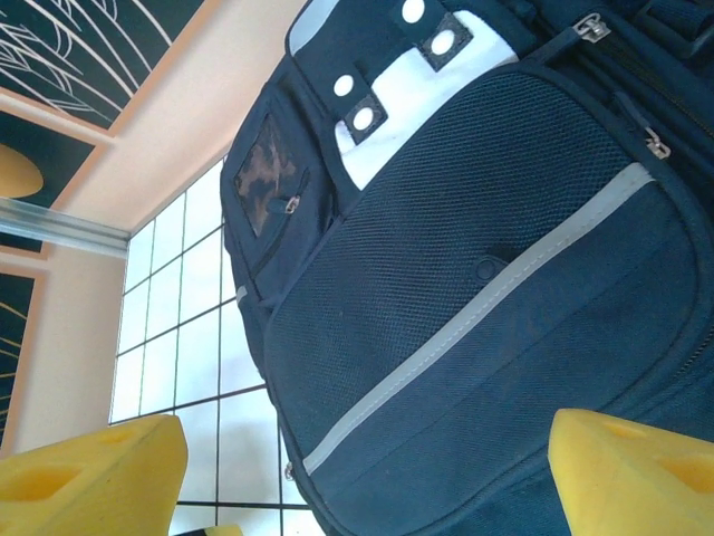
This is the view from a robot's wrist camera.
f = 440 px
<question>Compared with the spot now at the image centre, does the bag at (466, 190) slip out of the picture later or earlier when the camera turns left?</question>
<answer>Earlier</answer>
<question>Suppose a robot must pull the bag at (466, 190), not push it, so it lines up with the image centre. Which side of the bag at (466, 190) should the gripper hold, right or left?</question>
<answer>Left</answer>
